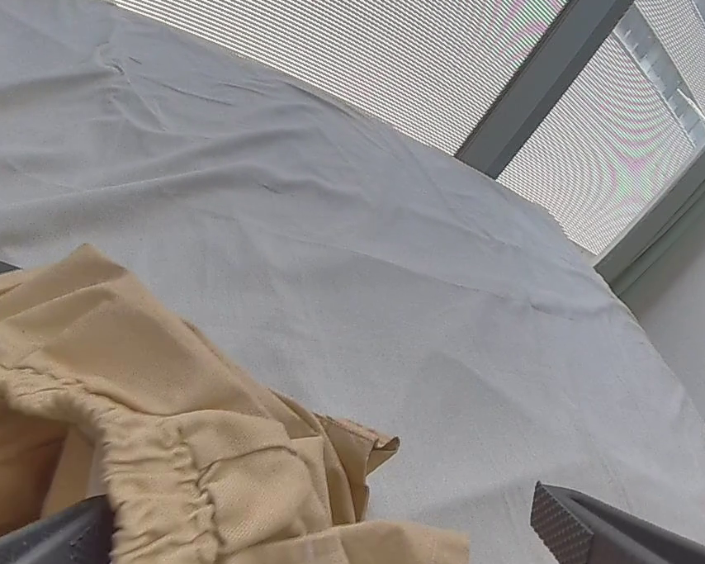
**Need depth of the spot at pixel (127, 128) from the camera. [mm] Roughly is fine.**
412 millimeters.

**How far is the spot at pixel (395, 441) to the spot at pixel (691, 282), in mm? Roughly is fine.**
2103 millimeters.

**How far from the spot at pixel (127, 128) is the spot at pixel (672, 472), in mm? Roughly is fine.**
913 millimeters.

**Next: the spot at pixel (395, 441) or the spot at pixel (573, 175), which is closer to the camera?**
The spot at pixel (395, 441).

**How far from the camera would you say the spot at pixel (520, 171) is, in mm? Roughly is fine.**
1473 millimeters.

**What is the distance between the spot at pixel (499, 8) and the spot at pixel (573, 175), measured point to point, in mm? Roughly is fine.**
717 millimeters.

